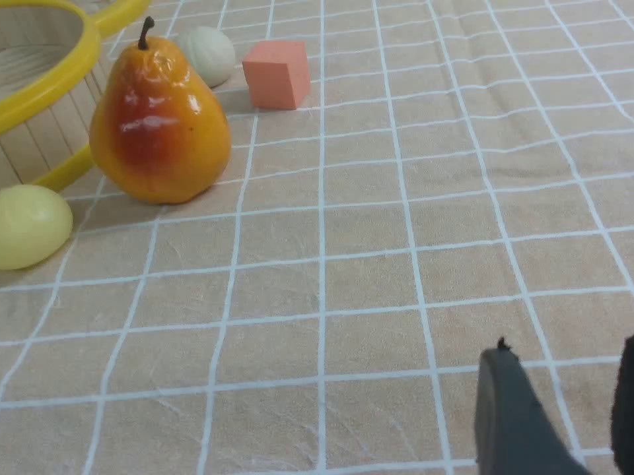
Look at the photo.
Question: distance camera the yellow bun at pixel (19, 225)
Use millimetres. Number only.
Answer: 327

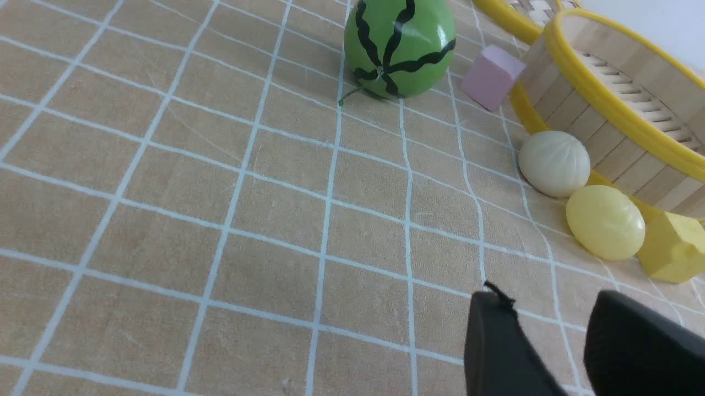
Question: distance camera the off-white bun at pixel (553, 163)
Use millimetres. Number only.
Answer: 346

